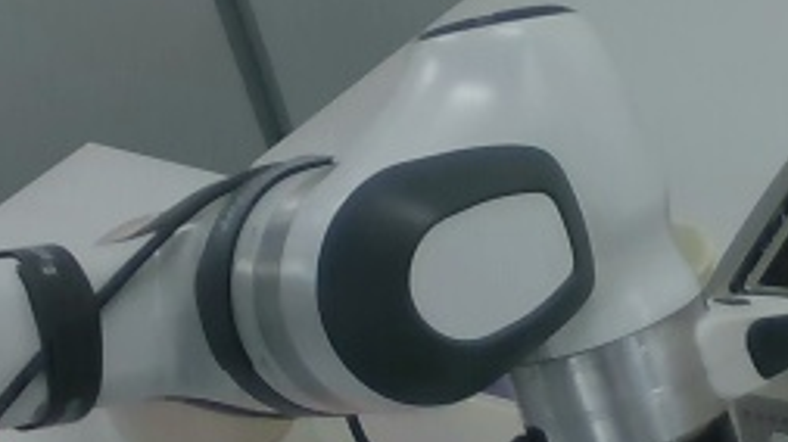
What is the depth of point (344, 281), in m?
0.651
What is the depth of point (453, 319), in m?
0.659
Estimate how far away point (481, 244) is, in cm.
66.6
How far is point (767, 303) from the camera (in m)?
0.766
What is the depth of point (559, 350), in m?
0.738
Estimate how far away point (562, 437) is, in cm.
74.1
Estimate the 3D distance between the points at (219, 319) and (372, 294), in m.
0.087
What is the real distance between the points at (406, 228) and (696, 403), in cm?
15.2
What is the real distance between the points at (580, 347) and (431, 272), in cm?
9.8
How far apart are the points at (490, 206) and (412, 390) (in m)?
0.070
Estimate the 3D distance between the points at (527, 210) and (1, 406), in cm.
20.1
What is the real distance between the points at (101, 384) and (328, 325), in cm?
11.1
